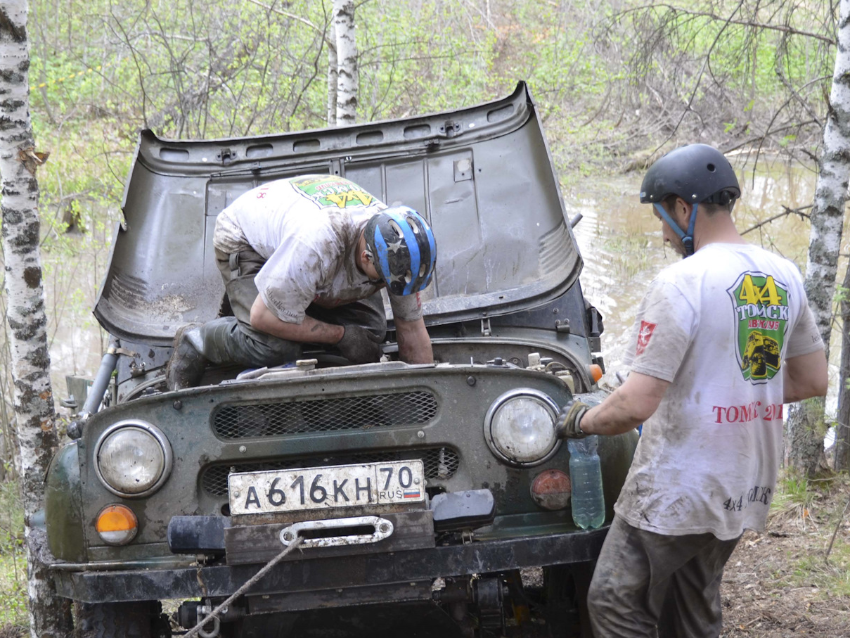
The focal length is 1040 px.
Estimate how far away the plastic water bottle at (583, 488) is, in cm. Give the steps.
Edges: (582, 437), (590, 530)
Physical span ≈ 28.3 cm
Span in pixels = √((590 − 582)² + (530 − 437)²) = 93 px
Depth = focal length × physical span / span in pixels = 1040 × 28.3 / 93 = 316.5 cm
